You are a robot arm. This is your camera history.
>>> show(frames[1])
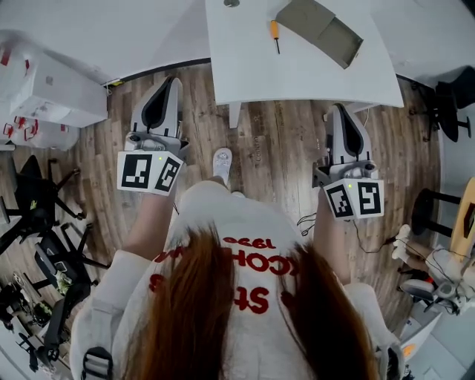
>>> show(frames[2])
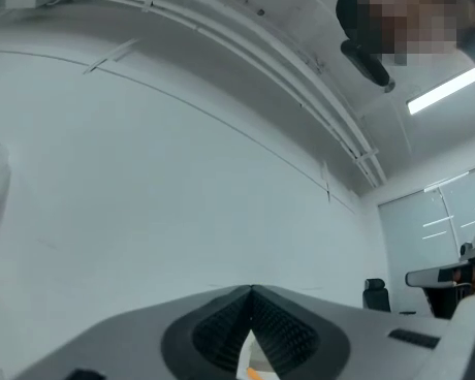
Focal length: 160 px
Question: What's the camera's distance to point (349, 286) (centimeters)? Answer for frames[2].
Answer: 123.4

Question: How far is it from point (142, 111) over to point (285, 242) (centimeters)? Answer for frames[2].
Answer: 117.6

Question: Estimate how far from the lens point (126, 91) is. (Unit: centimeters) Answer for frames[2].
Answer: 76.4

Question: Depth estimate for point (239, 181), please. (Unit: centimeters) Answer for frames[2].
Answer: 95.6

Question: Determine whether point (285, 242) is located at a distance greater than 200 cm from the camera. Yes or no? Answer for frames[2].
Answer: no

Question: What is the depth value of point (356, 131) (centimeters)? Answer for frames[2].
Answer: 151.1

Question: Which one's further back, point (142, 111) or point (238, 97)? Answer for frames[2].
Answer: point (238, 97)

